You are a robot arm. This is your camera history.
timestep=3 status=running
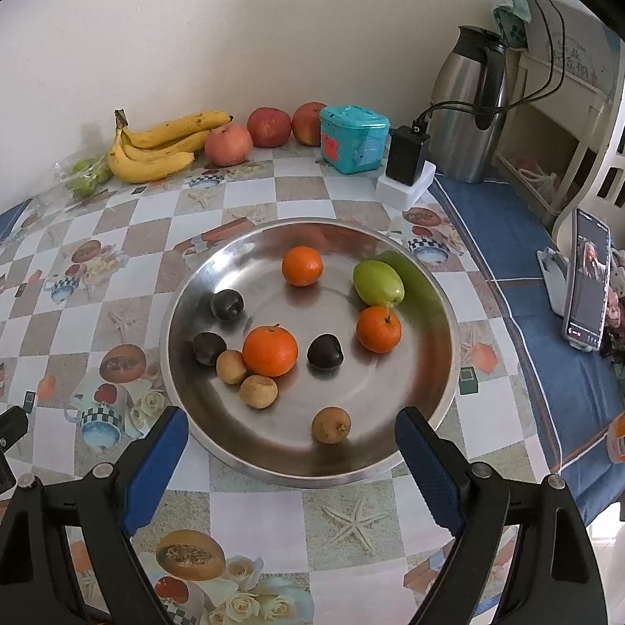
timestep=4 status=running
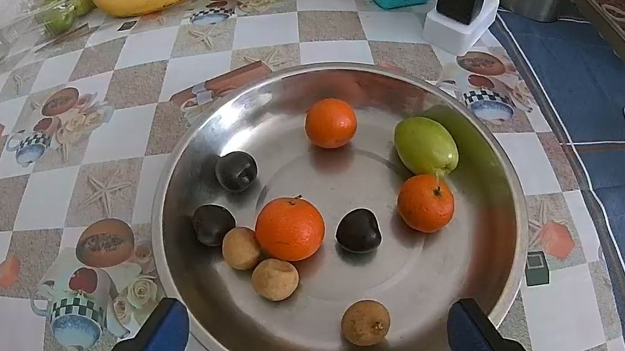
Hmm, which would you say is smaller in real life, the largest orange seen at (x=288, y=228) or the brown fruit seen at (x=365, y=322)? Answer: brown fruit
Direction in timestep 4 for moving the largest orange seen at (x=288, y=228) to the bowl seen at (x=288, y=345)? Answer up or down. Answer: down
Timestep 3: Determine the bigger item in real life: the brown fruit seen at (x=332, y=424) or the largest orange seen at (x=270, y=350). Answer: largest orange
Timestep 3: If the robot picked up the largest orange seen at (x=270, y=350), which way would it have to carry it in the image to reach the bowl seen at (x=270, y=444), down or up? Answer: down
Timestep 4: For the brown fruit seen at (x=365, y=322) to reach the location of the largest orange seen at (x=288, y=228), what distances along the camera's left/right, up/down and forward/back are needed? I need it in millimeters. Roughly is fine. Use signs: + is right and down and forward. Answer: (-42, -50, 17)
